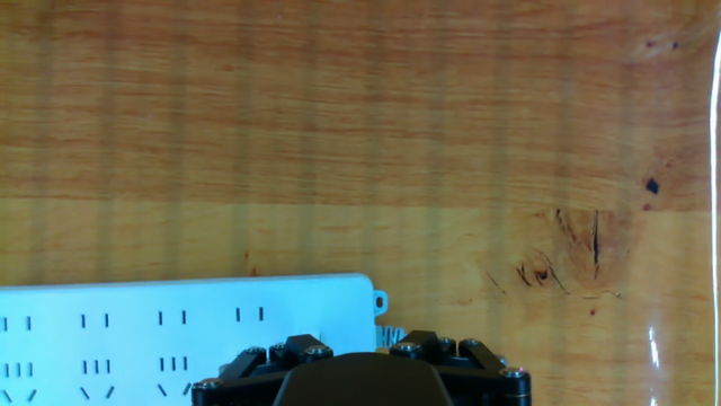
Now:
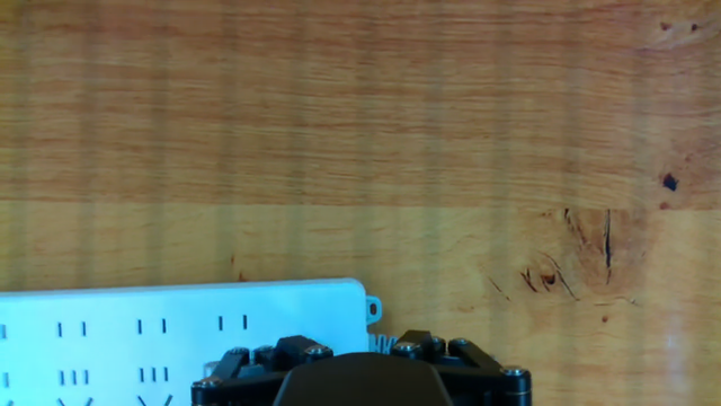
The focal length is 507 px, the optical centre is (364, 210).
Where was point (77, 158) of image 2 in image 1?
[97, 158]
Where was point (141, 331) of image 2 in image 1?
[161, 322]
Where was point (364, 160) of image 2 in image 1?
[371, 163]
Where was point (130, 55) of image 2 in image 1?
[149, 61]
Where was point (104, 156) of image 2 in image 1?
[123, 156]
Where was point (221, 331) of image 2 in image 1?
[238, 322]
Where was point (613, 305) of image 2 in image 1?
[600, 298]
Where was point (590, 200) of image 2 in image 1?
[580, 202]
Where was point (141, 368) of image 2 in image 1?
[161, 357]
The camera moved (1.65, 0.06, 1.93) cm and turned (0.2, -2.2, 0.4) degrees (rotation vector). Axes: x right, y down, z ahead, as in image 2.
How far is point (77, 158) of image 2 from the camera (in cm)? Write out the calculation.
Match in image 1: (97, 158)
Lens distortion: small
Corrected for the turn = (97, 158) rotated by (-0.2, 2.2, -0.4) degrees = (121, 163)
Shift in x = 121 − 77 = 44 px
Pixels from centre = 121 − 364 = -243 px
Depth = (focal length × move right − pixels from centre × move ahead) ÷ shift = (507 × 1.65 − (-243) × 1.93) ÷ 44 = (836.55 − (-468.99)) ÷ 44 = 1305.54 ÷ 44 = 29.7 cm
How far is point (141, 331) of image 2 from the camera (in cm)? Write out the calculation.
Match in image 1: (161, 322)
Lens distortion: small
Corrected for the turn = (161, 322) rotated by (-0.2, 2.2, -0.4) degrees = (184, 324)
Shift in x = 184 − 141 = 43 px
Pixels from centre = 184 − 364 = -180 px
Depth = (focal length × move right − pixels from centre × move ahead) ÷ shift = (507 × 1.65 − (-180) × 1.93) ÷ 43 = (836.55 − (-347.4)) ÷ 43 = 1183.95 ÷ 43 = 27.5 cm
